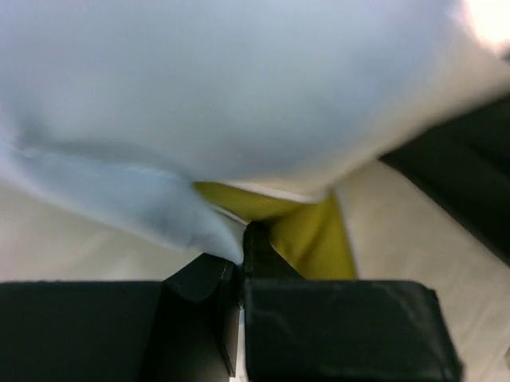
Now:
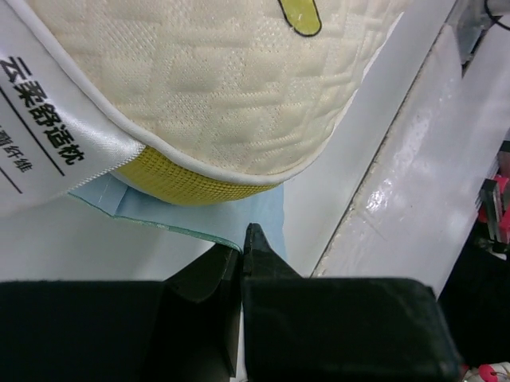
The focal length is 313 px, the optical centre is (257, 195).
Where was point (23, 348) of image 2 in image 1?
on the gripper
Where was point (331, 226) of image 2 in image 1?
out of view
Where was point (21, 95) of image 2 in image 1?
moved
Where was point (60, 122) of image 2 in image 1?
out of view
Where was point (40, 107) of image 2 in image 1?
moved
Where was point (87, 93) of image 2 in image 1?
moved
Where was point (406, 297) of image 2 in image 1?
on the gripper
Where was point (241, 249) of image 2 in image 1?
on the gripper
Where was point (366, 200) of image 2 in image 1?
out of view
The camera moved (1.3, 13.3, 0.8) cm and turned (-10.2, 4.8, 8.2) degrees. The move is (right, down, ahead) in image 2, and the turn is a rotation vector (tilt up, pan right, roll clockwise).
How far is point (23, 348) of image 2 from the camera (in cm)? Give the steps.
In image 1: it moves with the camera, so can't triangulate
Estimated depth ≈ 3.0 cm
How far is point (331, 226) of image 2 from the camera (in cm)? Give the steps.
In image 1: out of view, so can't triangulate
Estimated depth ≈ 36.9 cm
